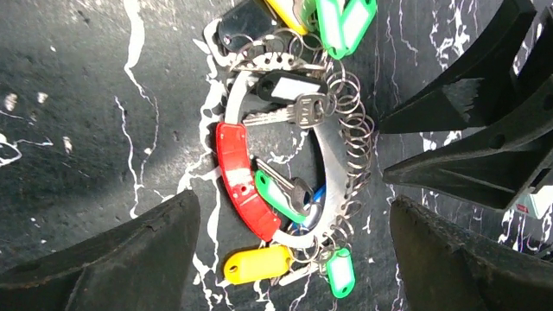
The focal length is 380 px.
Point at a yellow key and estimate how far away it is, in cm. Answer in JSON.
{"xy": [253, 264], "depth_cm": 24.3}
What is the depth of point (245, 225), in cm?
24.1
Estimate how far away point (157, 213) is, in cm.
11.3
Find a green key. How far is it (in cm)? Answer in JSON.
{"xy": [340, 269], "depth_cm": 29.1}
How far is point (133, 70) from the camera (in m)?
0.186
